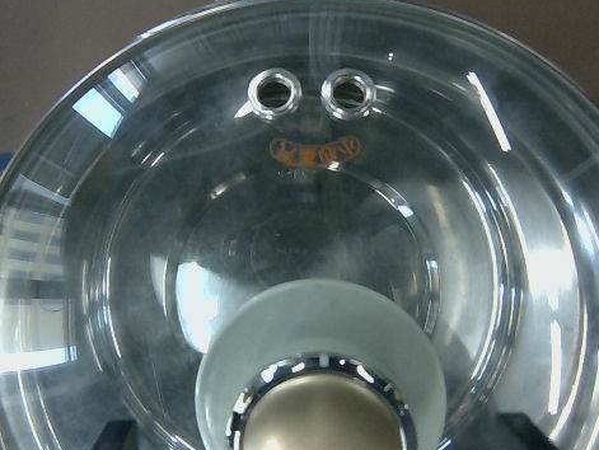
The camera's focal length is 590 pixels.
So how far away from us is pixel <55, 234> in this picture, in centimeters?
21.1

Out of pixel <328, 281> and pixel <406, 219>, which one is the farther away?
pixel <406, 219>

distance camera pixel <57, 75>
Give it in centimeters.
31.4

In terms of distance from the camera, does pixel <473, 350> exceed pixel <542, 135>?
yes

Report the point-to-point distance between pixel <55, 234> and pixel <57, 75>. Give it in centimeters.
14.1

